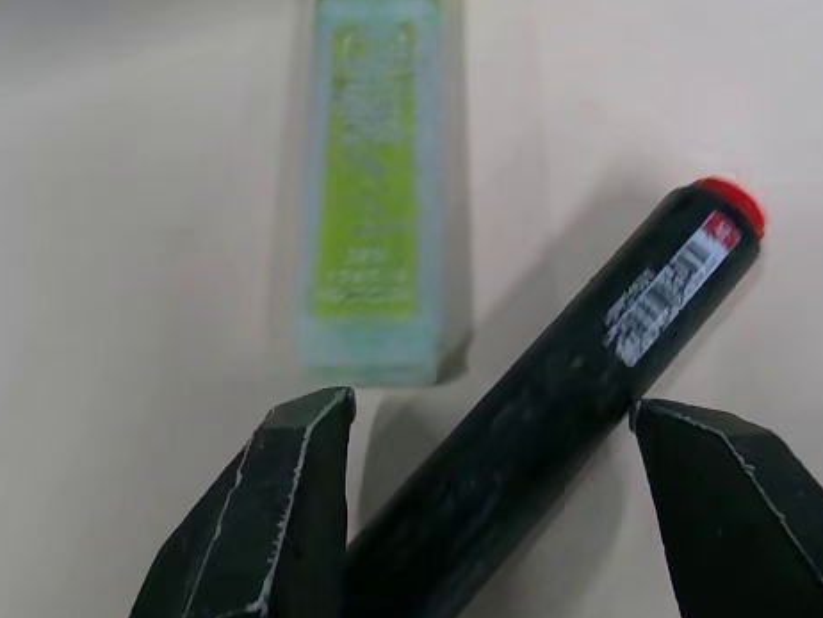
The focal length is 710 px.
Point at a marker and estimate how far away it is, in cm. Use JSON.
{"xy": [549, 399], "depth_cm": 10.8}
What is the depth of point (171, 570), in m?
0.063
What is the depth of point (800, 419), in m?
0.121
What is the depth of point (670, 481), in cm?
9.5
